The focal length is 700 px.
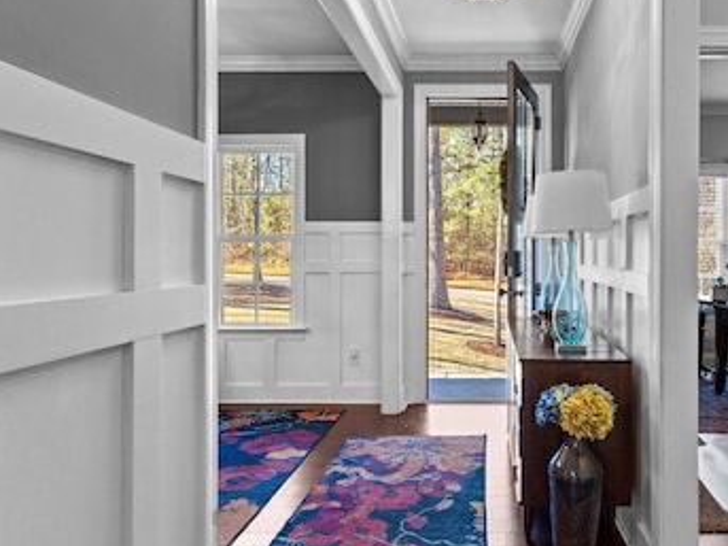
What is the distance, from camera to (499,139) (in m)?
7.49

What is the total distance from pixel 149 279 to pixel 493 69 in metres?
4.30

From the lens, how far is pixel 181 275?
1.41 m

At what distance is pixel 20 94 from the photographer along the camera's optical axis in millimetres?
915

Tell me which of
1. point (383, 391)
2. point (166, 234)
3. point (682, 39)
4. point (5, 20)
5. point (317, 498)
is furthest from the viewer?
point (383, 391)

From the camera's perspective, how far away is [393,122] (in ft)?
16.5

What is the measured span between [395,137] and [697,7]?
3.06 m

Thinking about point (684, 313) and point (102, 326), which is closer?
point (102, 326)

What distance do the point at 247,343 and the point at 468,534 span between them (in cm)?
311

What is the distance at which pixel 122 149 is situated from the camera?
3.79 feet

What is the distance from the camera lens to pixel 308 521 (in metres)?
3.00

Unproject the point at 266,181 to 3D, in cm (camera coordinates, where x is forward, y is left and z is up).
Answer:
(556, 72, 71)

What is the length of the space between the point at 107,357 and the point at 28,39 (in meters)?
0.47

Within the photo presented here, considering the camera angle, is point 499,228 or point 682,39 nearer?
point 682,39

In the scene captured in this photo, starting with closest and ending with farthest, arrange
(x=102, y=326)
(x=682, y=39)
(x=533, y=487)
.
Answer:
(x=102, y=326) < (x=682, y=39) < (x=533, y=487)

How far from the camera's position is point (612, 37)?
305 centimetres

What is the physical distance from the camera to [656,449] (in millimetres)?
2226

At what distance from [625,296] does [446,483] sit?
128 centimetres

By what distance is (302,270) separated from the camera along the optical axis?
5.45 meters

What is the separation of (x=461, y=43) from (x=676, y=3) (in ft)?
9.34

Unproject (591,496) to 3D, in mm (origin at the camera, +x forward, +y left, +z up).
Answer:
(2317, -781, -765)

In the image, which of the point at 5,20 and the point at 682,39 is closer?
the point at 5,20

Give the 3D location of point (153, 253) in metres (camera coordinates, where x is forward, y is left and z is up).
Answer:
(1.25, 0.35, 0.03)
